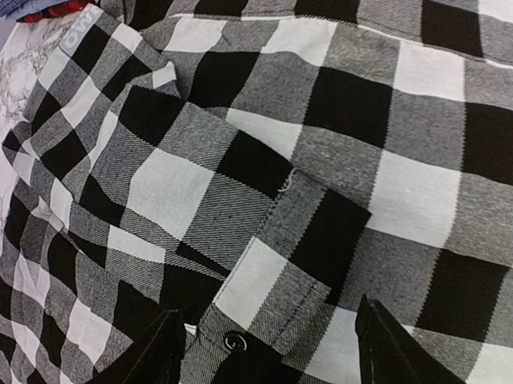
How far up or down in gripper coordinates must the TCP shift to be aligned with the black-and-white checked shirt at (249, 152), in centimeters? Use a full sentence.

The TCP, moving up or down in the tool frame to center on the black-and-white checked shirt at (249, 152), needs to go 3.8 cm up.

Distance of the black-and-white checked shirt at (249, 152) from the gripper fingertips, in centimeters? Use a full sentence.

The distance from the fingertips to the black-and-white checked shirt at (249, 152) is 7.4 cm.

